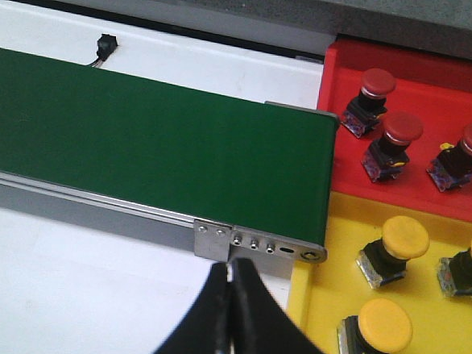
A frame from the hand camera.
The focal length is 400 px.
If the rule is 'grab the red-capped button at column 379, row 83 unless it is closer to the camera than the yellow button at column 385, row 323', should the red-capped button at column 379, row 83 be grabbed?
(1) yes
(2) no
1
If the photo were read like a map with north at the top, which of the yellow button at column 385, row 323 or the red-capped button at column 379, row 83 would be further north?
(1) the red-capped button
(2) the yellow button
1
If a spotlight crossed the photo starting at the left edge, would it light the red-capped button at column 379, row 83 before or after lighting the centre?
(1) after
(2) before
1
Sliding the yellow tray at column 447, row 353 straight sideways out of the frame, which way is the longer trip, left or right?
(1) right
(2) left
2
